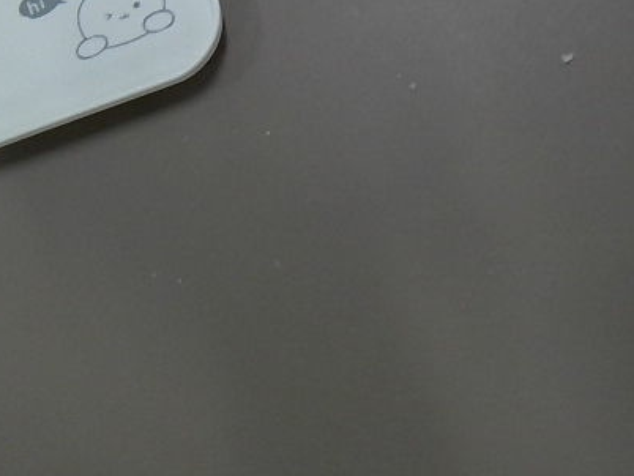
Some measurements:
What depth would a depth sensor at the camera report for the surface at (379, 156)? 14.3 in
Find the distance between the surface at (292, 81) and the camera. 14.9 in
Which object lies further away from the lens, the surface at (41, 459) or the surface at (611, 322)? the surface at (41, 459)
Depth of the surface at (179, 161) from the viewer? 15.3 in
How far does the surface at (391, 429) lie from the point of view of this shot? 13.8 in
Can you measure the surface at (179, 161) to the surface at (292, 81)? 2.9 in
